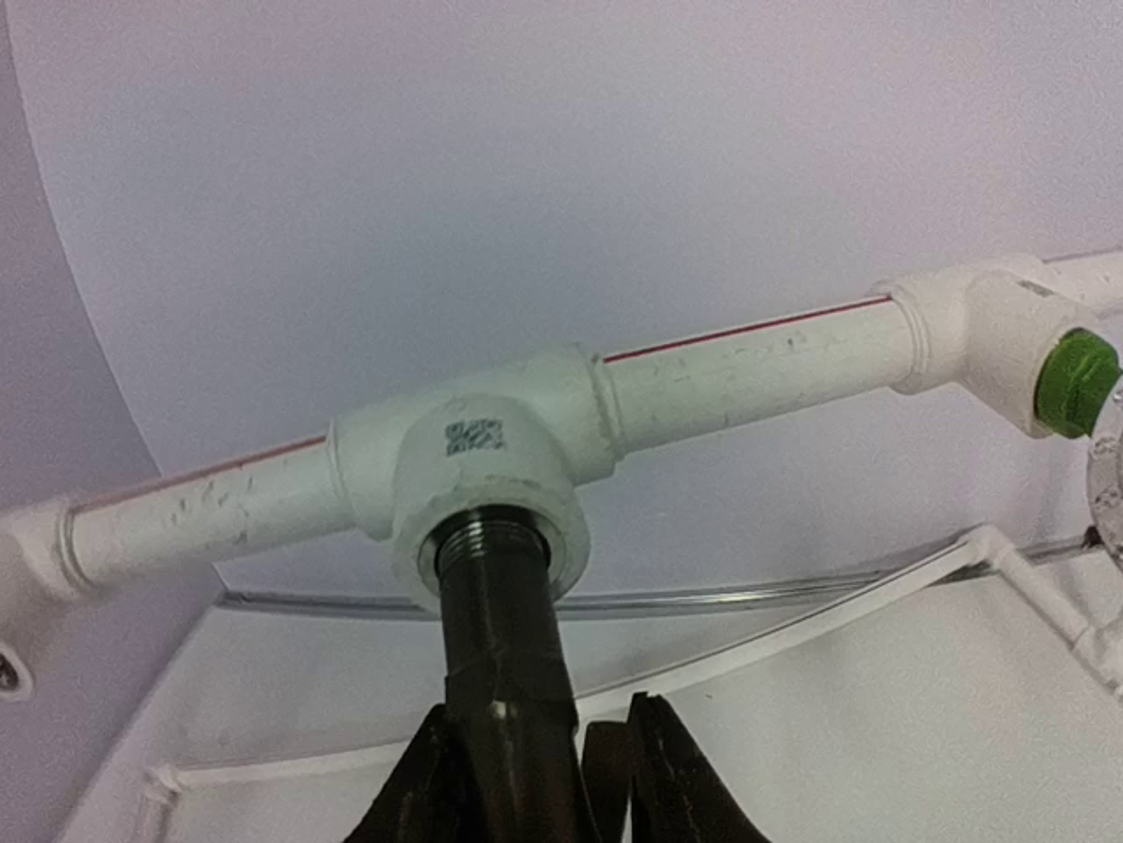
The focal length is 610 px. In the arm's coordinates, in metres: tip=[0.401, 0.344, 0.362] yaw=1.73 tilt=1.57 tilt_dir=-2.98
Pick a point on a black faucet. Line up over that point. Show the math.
Black faucet: pixel (511, 668)
Where the gripper would land: (561, 725)
Error right in the picture ≈ -0.004 m
Error up in the picture ≈ -0.002 m
Picture right, in the arm's axes = (cos(yaw), sin(yaw)) = (cos(1.73), sin(1.73)) = (-0.159, 0.987)
Picture up, in the arm's axes = (-sin(yaw), cos(yaw)) = (-0.987, -0.159)
Move = error right · picture right + error up · picture up = -0.004 · (-0.159, 0.987) + (-0.002) · (-0.987, -0.159) = (0.003, -0.004) m
Target = tip + move = (0.401, 0.344) + (0.003, -0.004) = (0.404, 0.340) m
Length of the move = √(0.003² + (-0.004)²) = 0.005 m
Already lined up (within 0.02 m)? 0.005 < 0.02, so yes
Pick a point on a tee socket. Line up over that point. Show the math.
Tee socket: pixel (483, 464)
Where the gripper would land: (561, 725)
Error right in the picture ≈ -0.009 m
Error up in the picture ≈ 0.035 m
Picture right, in the arm's axes = (cos(yaw), sin(yaw)) = (cos(1.73), sin(1.73)) = (-0.159, 0.987)
Picture up, in the arm's axes = (-sin(yaw), cos(yaw)) = (-0.987, -0.159)
Move = error right · picture right + error up · picture up = -0.009 · (-0.159, 0.987) + 0.035 · (-0.987, -0.159) = (-0.033, -0.014) m
Target = tip + move = (0.401, 0.344) + (-0.033, -0.014) = (0.368, 0.330) m
Length of the move = √((-0.033)² + (-0.014)²) = 0.036 m
Already lined up (within 0.02 m)? 0.036 ≥ 0.02, so no
